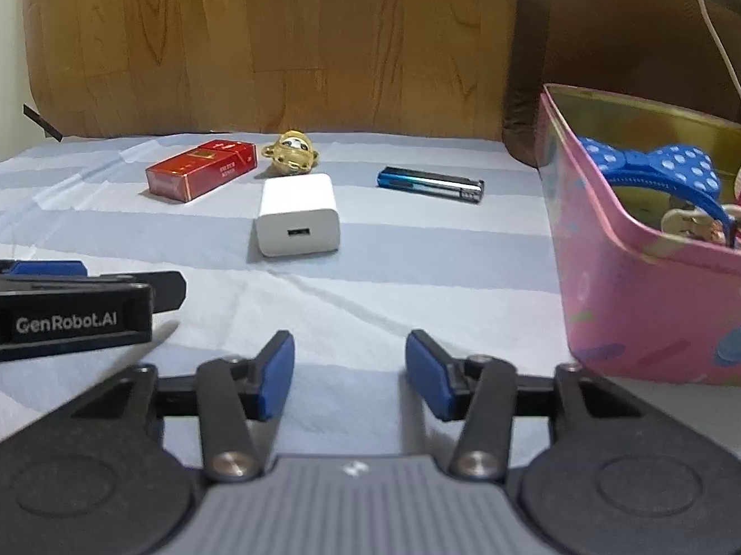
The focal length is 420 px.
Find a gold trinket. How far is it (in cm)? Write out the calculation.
Pixel: (290, 150)
Opposite edges: (270, 166), (312, 144)
Size in the image = sqrt((312 - 270)^2 + (166 - 144)^2) = 47 px
True size: about 4.1 cm
Depth = focal length * true size / size in the image = 420 * 4.1 / 47 = 36.6 cm
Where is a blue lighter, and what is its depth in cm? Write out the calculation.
Pixel: (430, 184)
Opposite edges: (377, 175), (484, 193)
Size in the image = sqrt((484 - 377)^2 + (193 - 175)^2) = 109 px
True size: about 8.1 cm
Depth = focal length * true size / size in the image = 420 * 8.1 / 109 = 31.2 cm
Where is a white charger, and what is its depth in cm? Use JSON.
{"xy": [299, 214], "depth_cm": 23.1}
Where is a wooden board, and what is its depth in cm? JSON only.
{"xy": [289, 0], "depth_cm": 40.7}
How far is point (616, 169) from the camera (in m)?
0.266
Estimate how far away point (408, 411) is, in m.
0.149
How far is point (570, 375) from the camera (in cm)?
8.2
